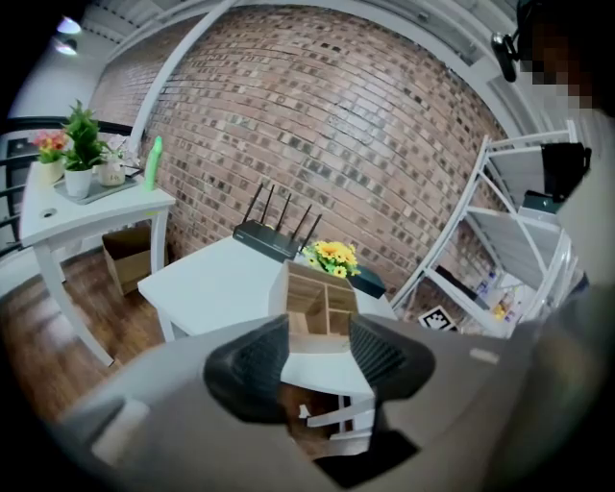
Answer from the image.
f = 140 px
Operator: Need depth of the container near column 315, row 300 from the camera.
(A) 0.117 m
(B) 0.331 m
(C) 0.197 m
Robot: (B)
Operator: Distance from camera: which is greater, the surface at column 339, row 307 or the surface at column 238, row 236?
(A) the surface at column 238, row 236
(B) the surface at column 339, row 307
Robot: (A)
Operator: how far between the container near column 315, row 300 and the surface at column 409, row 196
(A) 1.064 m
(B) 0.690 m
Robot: (B)
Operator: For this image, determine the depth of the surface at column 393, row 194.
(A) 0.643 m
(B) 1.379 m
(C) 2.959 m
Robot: (A)
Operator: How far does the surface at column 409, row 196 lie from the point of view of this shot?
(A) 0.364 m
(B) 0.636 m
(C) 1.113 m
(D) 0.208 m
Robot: (B)
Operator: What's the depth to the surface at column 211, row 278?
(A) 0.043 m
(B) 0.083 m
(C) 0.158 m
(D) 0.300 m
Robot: (D)
